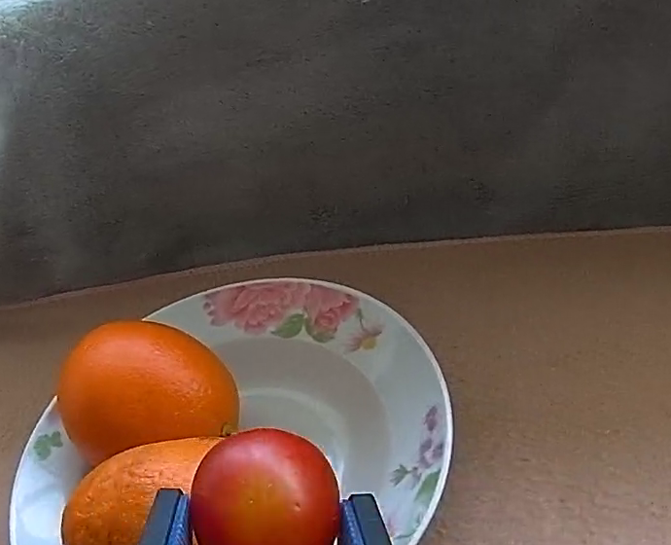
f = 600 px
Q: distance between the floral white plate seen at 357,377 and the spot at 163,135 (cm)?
My estimate is 14.1 centimetres.

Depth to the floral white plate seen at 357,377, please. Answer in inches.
Somewhere near 9.4 inches.

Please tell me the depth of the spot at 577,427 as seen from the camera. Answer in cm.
Around 21.1 centimetres.

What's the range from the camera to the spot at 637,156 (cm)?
That's 25.0 centimetres.

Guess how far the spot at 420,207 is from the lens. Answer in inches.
Roughly 11.4 inches from the viewpoint.

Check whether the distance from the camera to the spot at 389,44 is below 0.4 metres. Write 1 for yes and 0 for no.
1

